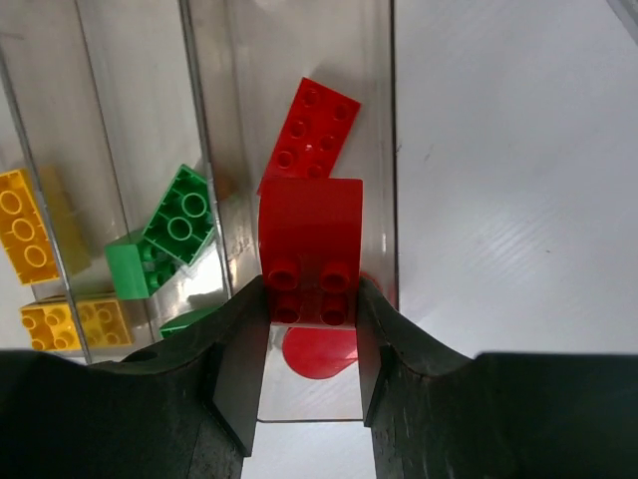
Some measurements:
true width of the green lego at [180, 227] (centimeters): 3
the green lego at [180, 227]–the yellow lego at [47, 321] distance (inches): 4
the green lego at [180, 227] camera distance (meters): 0.22
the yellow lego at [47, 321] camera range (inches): 9
